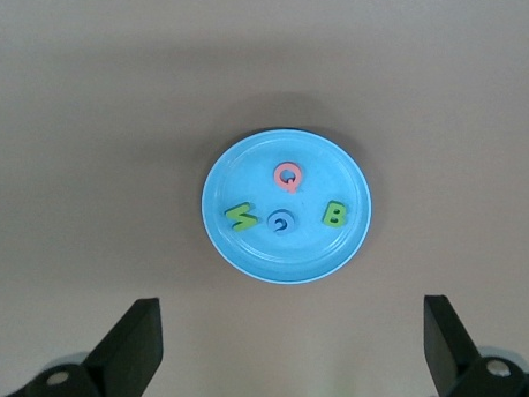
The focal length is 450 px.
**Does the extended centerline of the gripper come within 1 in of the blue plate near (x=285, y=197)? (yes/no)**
no

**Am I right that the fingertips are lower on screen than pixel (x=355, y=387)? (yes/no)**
no

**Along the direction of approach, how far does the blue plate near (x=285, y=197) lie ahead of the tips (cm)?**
37.1 cm

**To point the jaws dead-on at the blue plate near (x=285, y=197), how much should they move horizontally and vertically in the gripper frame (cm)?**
3.0 cm left, then 5.1 cm down

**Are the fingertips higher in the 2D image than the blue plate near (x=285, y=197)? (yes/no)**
no

